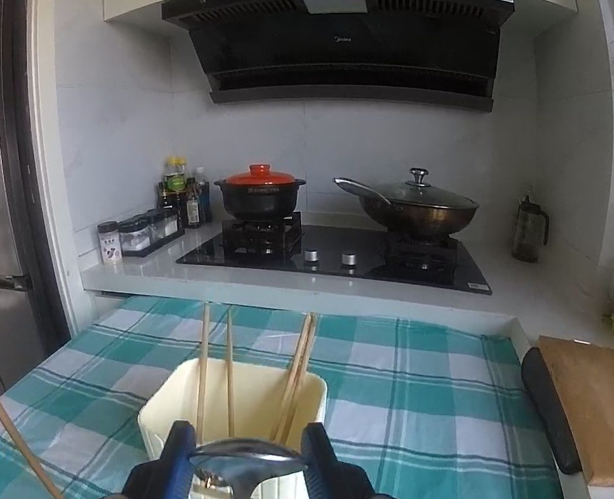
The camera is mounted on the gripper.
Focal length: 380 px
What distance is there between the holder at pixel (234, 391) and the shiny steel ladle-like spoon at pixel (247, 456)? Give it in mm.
303
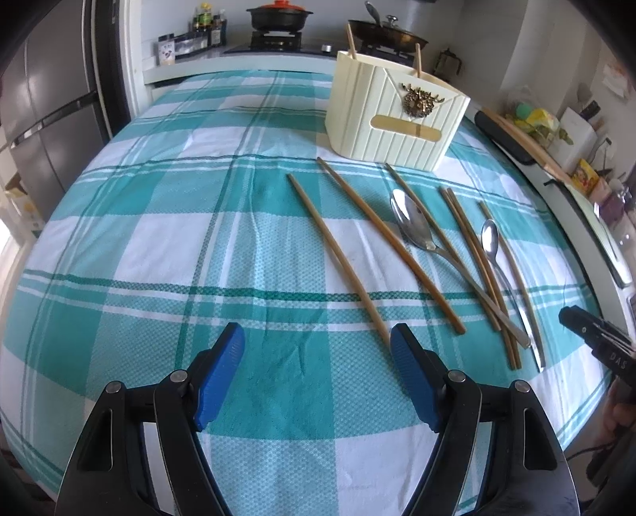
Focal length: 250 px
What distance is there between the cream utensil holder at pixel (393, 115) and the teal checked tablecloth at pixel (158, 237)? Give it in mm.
270
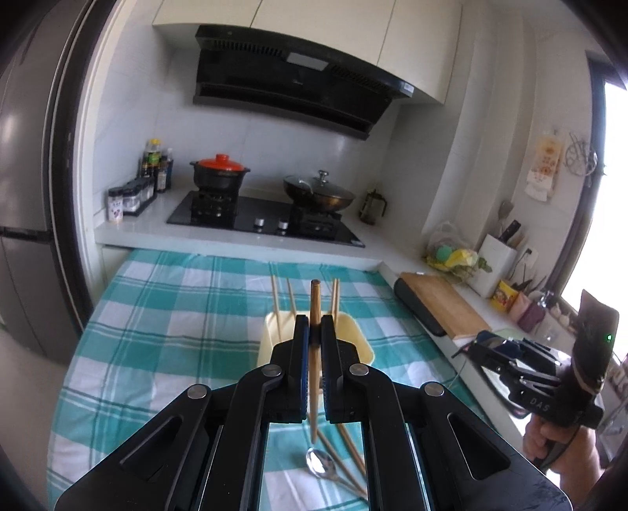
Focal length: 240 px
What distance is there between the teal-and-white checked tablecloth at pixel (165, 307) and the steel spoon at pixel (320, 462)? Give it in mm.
446
